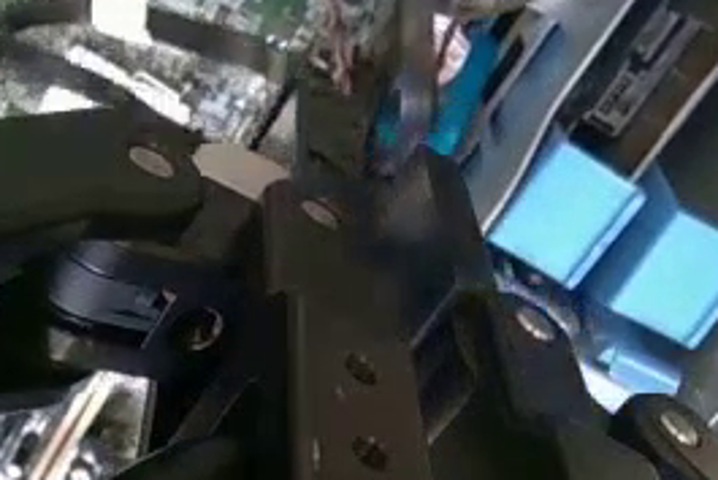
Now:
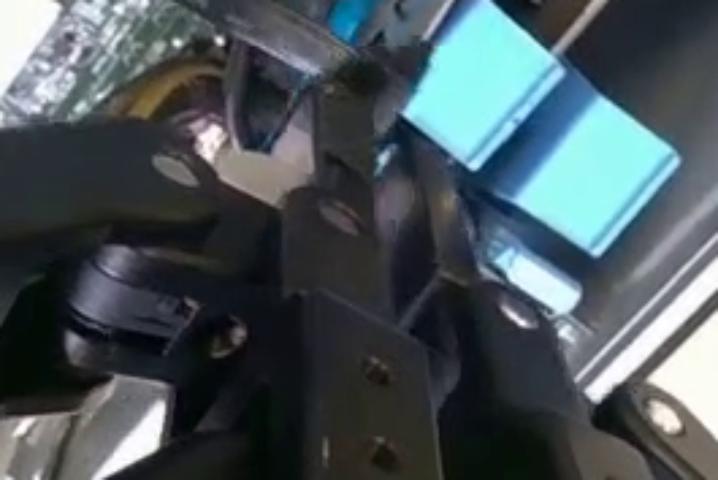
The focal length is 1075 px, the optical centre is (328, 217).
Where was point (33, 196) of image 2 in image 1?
on the gripper
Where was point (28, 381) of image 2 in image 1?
on the gripper
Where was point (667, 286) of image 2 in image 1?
out of view
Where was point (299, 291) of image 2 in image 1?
on the gripper
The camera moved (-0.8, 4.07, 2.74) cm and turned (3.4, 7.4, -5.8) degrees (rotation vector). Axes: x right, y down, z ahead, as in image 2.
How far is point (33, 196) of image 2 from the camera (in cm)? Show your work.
Same point in image 1: it moves with the camera, so can't triangulate
Estimated depth: about 9.6 cm
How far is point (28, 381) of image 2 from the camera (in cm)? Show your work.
Same point in image 1: it moves with the camera, so can't triangulate
Estimated depth: about 10.7 cm
